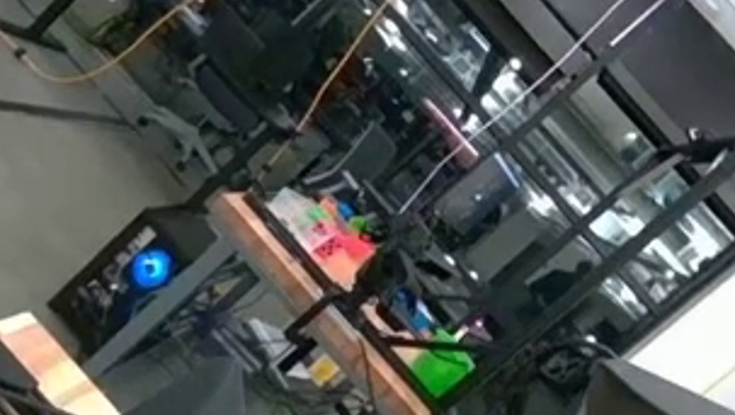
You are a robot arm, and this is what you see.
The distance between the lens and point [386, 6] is 4.49 m.
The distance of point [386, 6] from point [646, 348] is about 2.38 m.
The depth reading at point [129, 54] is 4.84 m.
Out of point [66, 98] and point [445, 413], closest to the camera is point [445, 413].
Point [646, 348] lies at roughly 4.30 m from the camera.
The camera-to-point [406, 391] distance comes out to 1.89 m.
